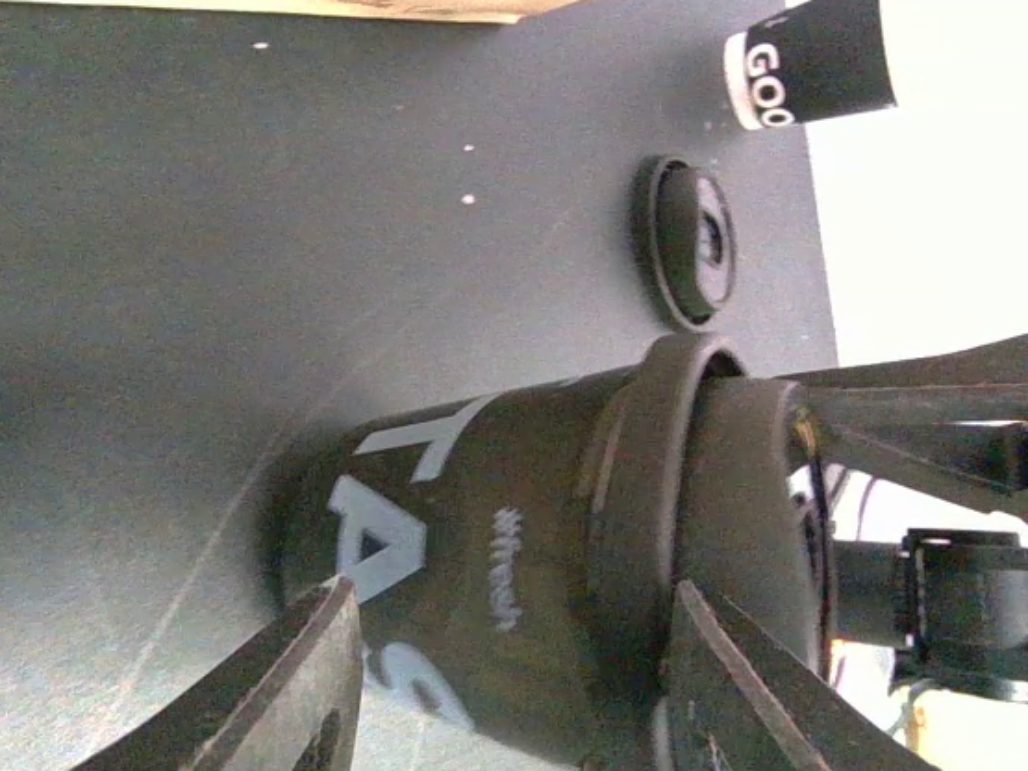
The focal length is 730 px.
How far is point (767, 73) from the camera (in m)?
0.44
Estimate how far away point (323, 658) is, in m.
0.08
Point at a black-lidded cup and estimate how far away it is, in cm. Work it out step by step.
Location: (812, 65)
Endpoints: (725, 67), (882, 40)
Apparent size = √((882 - 725)² + (67 - 40)²) = 159 px
Real size ≈ 9.0 cm
Distance = focal length · real size / apparent size = 730 · 9.0 / 159 = 41.3 cm
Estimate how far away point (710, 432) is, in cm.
10.8
